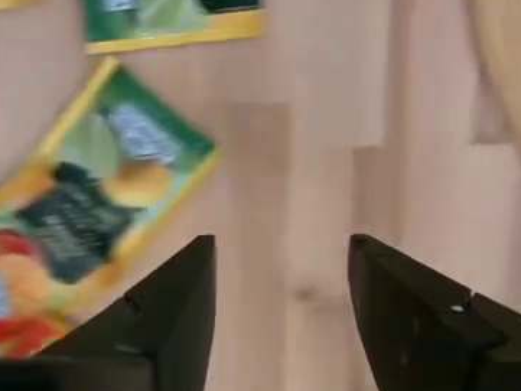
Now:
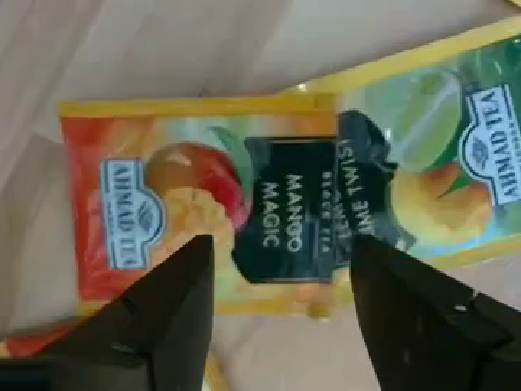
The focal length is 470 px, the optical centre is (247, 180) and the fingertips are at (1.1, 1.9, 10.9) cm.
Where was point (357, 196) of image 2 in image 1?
[92, 206]
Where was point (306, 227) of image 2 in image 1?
[77, 239]
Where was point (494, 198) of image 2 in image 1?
[162, 162]
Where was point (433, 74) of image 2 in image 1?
[84, 118]
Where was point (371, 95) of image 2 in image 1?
[62, 148]
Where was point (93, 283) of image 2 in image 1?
out of view
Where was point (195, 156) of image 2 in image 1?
out of view
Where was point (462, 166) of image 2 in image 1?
[132, 157]
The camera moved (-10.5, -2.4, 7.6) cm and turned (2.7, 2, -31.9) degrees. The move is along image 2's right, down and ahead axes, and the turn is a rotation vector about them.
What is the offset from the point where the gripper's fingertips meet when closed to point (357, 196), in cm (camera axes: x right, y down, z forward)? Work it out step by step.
Match in image 1: (92, 206)
Lens distortion: small
Corrected for the turn = (92, 206) rotated by (-2.7, -2, 31.9) degrees = (78, 136)
Shift in x = 78 - 357 = -279 px
Pixels from centre = 78 - 247 = -169 px
Depth = (focal length * move right - pixels from centre * move ahead) / shift = (470 * (-10.5) - (-169) * 7.6) / (-279) = (-4935 - (-1284.4)) / (-279) = -3650.6 / (-279) = 13.1 cm
Right of the camera = (x - centre x) * depth / focal length = (357 - 247) * 13.1 / 470 = 3.1 cm
Down from the camera = (y - centre y) * depth / focal length = (196 - 180) * 13.1 / 470 = 0.4 cm
Offset = (right, down, depth) - fingertips = (3.1, 0.4, 13.1) - (1.1, 1.9, 10.9) = (2.0, -1.5, 2.2) cm
Is that point where the fingertips would close? no
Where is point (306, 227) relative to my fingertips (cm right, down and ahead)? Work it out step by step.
Match in image 1: (77, 239)
Lens distortion: small
Corrected for the turn = (77, 239) rotated by (-2.7, -2, 31.9) degrees = (47, 156)
Shift in x = 47 - 306 = -259 px
Pixels from centre = 47 - 247 = -200 px
Depth = (focal length * move right - pixels from centre * move ahead) / shift = (470 * (-10.5) - (-200) * 7.6) / (-259) = (-4935 - (-1520)) / (-259) = -3415 / (-259) = 13.2 cm
Right of the camera = (x - centre x) * depth / focal length = (306 - 247) * 13.2 / 470 = 1.7 cm
Down from the camera = (y - centre y) * depth / focal length = (227 - 180) * 13.2 / 470 = 1.3 cm
Offset = (right, down, depth) - fingertips = (1.7, 1.3, 13.2) - (1.1, 1.9, 10.9) = (0.6, -0.6, 2.3) cm
Is that point where the fingertips would close? no
